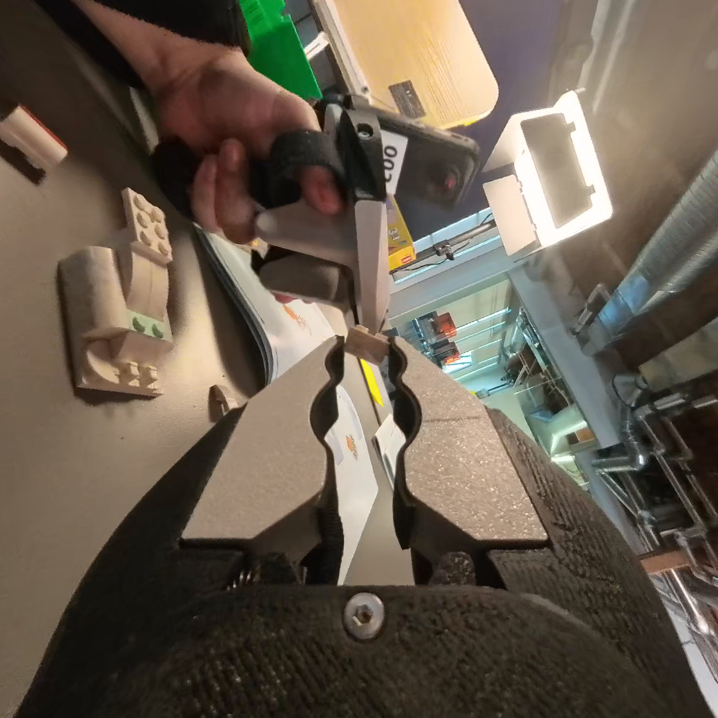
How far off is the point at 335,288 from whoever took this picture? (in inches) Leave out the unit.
7.4
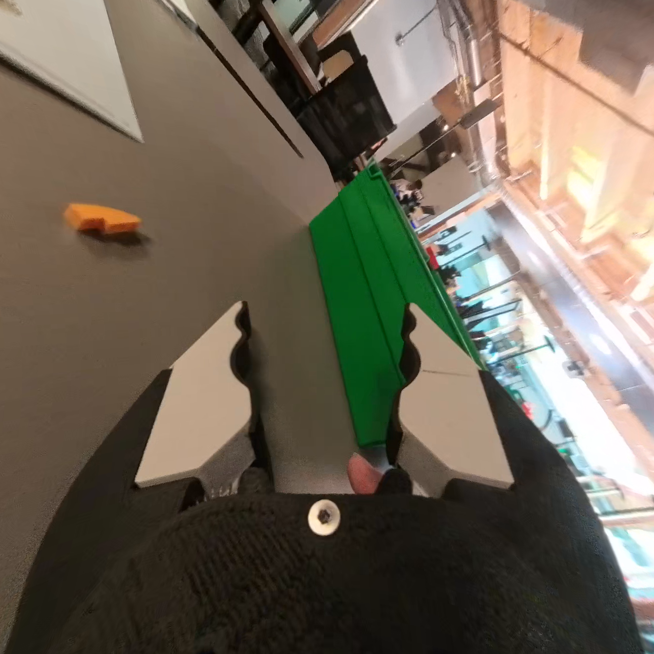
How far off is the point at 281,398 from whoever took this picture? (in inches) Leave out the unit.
6.6
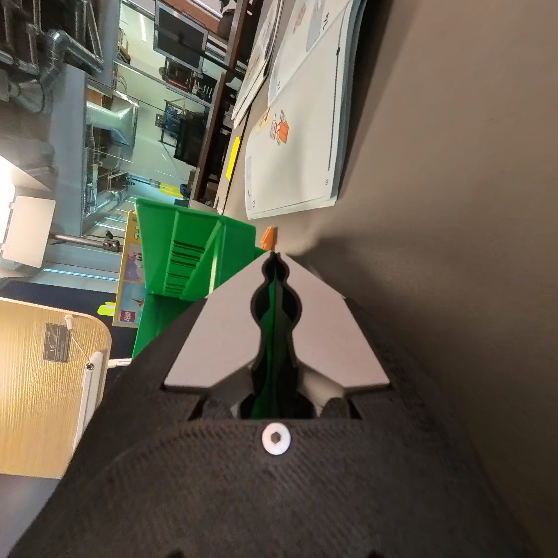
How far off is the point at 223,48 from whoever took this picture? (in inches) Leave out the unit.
152.5
